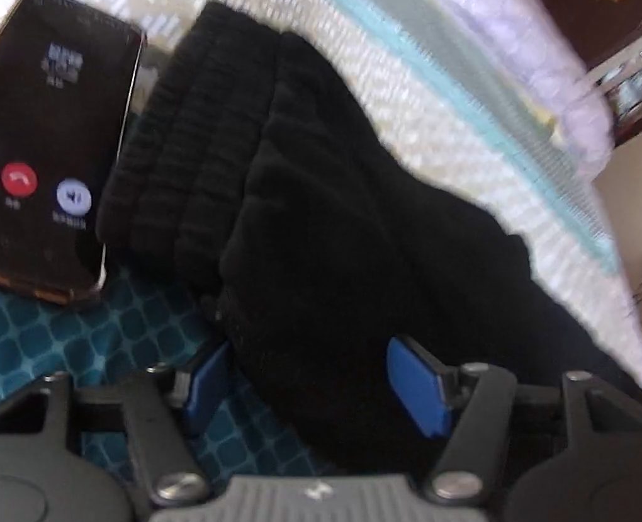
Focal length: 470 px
Question: Tell me how far into the scene the smartphone located at (16, 143) sits, measured from the camera. In inches, please.
Answer: 5.8 inches.

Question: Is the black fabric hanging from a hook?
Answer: No, it is lying down.

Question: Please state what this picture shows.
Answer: The picture shows a gripper with blue pads positioned over a piece of black fabric with a gathered waistband-like edge, with a smartphone lying to its left.

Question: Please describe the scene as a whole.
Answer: A piece of black fabric with a ribbed, elastic-looking edge lies across the middle of the view, partly over a teal patterned surface and a pale textured covering. A dark-screened smartphone displaying a red button and a pale button rests at the upper left. The dark grey gripper with two blue pads occupies the bottom of the view, and a pale lavender item is visible at the upper right.

Question: What distance separates the spot at pixel (609, 181) from the camera, in inches?
Answer: 79.2 inches.

